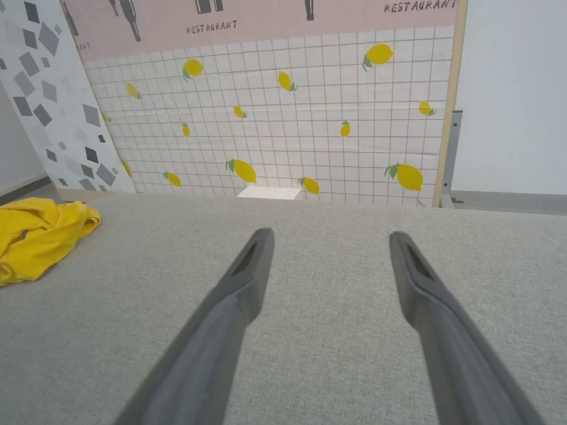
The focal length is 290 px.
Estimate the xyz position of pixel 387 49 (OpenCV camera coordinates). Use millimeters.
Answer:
(270, -428, 726)

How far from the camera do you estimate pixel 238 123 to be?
994mm

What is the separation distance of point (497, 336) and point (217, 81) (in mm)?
972

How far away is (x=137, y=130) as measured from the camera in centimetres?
116.4

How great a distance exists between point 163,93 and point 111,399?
39.80 inches

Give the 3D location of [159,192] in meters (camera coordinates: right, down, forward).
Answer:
(-0.520, -0.085, 1.295)

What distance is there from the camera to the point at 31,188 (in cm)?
182.0

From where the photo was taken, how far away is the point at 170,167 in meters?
1.205

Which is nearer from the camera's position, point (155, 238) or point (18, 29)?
point (155, 238)

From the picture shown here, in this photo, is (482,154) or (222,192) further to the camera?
(222,192)

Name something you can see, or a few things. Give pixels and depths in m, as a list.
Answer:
- garment [14, 239]: 0.392 m

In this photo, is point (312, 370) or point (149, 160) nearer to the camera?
point (312, 370)

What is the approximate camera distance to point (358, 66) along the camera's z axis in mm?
771

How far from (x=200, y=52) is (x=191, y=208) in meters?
0.639

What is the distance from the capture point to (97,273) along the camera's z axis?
1.222 ft

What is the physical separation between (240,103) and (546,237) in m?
0.874

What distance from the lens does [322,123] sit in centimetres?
88.6

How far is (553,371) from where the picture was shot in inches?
7.10
